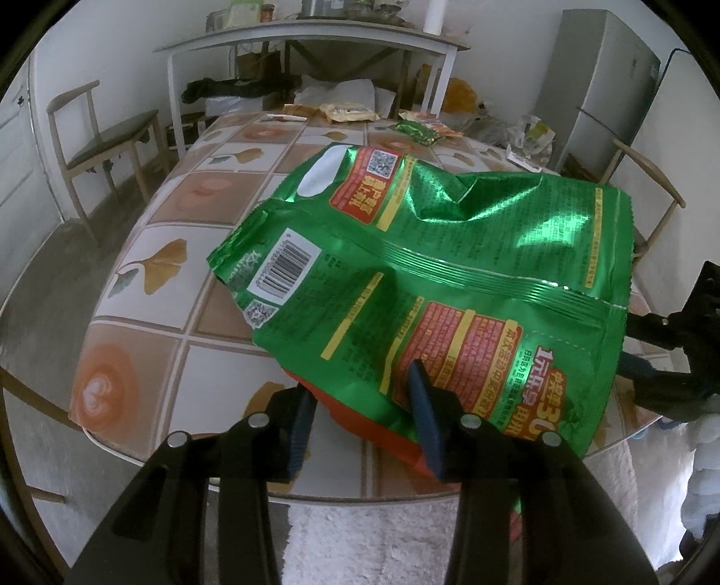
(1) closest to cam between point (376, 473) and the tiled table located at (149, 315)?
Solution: point (376, 473)
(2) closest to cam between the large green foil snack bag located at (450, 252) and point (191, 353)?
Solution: point (191, 353)
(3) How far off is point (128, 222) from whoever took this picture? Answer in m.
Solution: approximately 0.837 metres
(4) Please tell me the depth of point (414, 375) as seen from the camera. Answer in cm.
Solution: approximately 10.3 centimetres
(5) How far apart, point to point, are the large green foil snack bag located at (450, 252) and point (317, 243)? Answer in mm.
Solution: approximately 75 millimetres
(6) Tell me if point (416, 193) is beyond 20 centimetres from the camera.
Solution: no
